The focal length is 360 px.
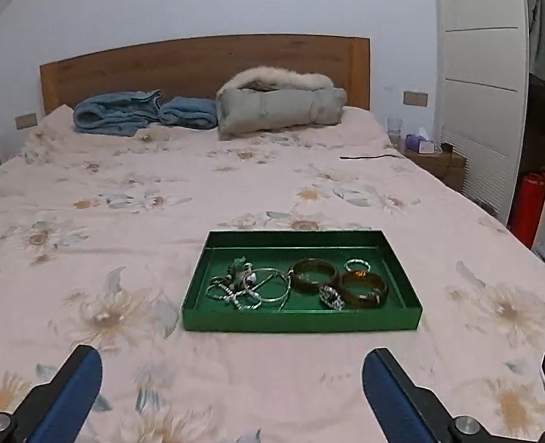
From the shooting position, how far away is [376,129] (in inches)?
57.71

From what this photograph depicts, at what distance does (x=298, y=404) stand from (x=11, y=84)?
2323 mm

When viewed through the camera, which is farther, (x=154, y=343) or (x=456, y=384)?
(x=154, y=343)

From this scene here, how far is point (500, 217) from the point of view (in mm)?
1446

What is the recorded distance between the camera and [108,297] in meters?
0.46

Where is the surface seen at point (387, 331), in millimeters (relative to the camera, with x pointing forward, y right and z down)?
(409, 145, 132)

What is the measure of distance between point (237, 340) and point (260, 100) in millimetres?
1171

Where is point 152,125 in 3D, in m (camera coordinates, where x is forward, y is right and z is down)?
(1.490, -0.524, -0.439)

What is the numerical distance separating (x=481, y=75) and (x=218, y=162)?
1.39 metres

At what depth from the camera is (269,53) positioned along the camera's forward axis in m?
1.71

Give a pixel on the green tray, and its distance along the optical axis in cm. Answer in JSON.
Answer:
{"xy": [299, 319], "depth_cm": 40.3}

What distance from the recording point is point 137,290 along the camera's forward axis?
0.48 metres

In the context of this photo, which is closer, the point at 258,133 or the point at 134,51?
the point at 258,133

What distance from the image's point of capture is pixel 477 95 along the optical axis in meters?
1.52

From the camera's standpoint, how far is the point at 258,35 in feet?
5.49

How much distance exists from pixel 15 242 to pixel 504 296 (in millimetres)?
920

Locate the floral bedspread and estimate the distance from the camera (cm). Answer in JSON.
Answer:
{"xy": [109, 319], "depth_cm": 41.7}

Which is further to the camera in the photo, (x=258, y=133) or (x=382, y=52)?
(x=382, y=52)

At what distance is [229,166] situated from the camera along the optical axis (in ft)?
3.51
